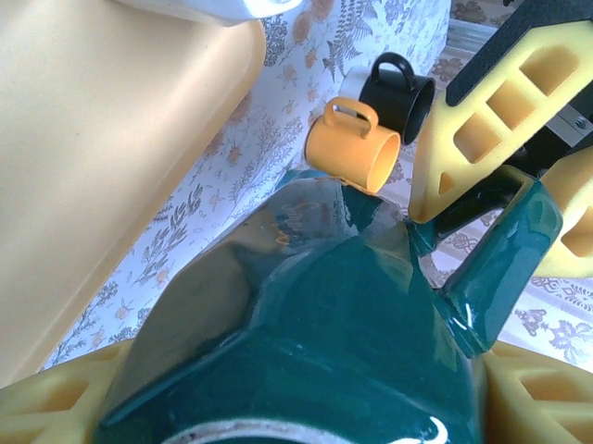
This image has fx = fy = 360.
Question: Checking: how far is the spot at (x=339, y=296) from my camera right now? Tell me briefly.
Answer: Depth: 6.8 centimeters.

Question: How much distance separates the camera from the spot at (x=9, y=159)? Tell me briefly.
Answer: Roughly 19.7 centimeters.

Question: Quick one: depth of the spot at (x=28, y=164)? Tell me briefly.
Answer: 20.6 centimeters.

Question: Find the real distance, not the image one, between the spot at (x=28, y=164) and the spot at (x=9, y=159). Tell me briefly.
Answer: 1.0 centimeters

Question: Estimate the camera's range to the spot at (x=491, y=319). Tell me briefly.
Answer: 8.3 centimeters from the camera.

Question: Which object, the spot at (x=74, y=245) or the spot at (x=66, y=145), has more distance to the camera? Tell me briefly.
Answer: The spot at (x=74, y=245) is farther.

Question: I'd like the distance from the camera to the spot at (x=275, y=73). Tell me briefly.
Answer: Somewhere near 35.5 centimeters.

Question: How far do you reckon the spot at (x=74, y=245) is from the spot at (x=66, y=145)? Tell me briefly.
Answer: Best guess: 7.3 centimeters.

